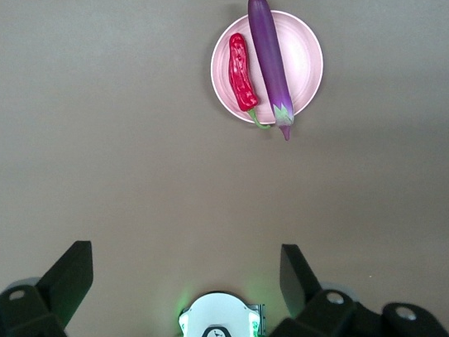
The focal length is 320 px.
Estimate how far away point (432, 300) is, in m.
0.71
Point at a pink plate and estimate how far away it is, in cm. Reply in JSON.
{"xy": [298, 43], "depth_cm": 57.0}
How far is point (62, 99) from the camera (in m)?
0.63
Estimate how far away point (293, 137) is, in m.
0.63
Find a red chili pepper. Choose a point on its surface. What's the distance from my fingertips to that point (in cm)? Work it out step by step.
Where the fingertips would meet: at (186, 263), depth ≈ 16.4 cm
Red chili pepper: at (238, 65), depth ≈ 56.0 cm
Ahead = object depth − fingertip depth = 56.0 − 16.4 = 39.6 cm
Right of the fingertips ≈ 6.6 cm
Down from the fingertips ≈ -19.5 cm
Distance = √(ahead² + right² + down²) = √(39.6² + 6.6² + (-19.5)²) = 44.6 cm
